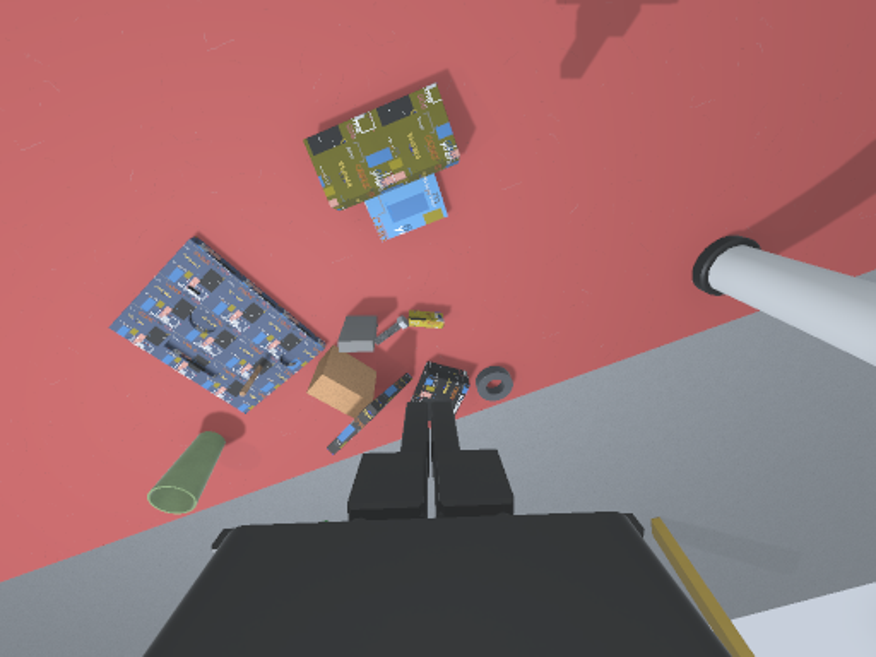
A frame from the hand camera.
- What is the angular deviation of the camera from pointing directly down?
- Roughly 29°.
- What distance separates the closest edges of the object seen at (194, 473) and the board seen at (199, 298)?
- Roughly 3.3 inches.
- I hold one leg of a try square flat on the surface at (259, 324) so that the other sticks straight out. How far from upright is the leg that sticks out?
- Roughly 0°.
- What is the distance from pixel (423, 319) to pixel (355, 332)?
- Roughly 3.9 inches.
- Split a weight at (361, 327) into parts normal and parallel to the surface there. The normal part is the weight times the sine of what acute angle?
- Roughly 0°.
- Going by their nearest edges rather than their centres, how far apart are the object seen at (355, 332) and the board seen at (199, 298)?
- Roughly 1.9 inches.
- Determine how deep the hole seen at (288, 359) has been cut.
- Roughly 0.4 inches.
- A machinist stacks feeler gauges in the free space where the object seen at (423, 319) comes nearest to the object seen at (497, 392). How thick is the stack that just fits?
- Roughly 4.8 inches.
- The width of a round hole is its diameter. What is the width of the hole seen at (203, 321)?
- Roughly 1.5 inches.
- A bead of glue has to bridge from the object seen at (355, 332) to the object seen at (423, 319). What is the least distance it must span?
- Roughly 1.9 inches.
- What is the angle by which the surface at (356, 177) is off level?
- Roughly 17°.
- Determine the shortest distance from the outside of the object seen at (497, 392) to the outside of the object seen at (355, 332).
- Roughly 7.6 inches.
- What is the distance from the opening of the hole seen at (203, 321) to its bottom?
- Roughly 0.2 inches.
